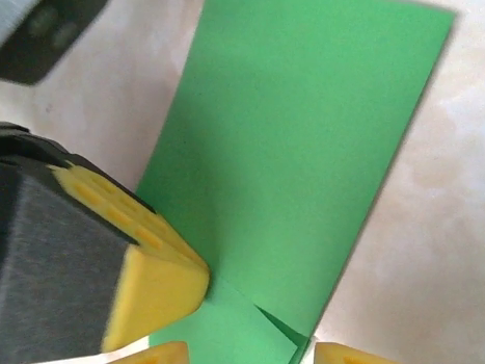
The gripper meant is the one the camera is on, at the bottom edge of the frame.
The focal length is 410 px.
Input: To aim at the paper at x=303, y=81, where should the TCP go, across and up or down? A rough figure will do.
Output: 2 cm right, then 5 cm up
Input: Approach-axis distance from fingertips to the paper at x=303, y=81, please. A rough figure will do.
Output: 7 cm
